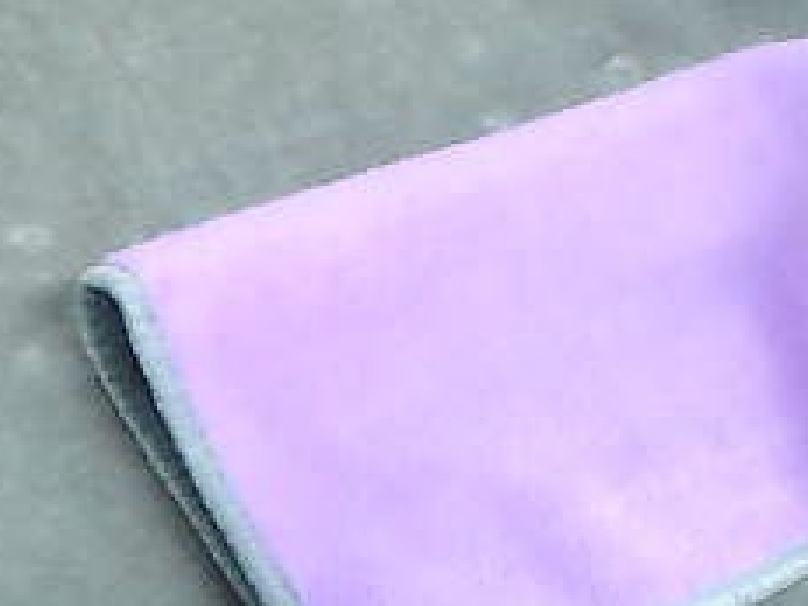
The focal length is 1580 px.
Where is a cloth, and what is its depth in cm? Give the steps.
Pixel: (505, 408)
Edge pixels: (526, 125), (766, 592)
Size in the image = √((766 - 526)² + (592 - 125)²) = 525 px
Real size ≈ 12.7 cm
Depth = focal length × real size / size in the image = 1580 × 12.7 / 525 = 38.2 cm
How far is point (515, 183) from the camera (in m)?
0.379
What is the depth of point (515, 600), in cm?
32.5
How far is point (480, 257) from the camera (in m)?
0.366
